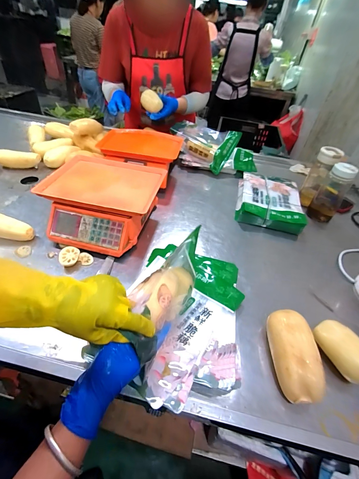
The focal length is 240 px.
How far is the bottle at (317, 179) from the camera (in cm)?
83.0
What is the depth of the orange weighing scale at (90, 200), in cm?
68.8
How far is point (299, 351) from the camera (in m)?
0.41
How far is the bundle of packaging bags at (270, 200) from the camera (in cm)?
86.2
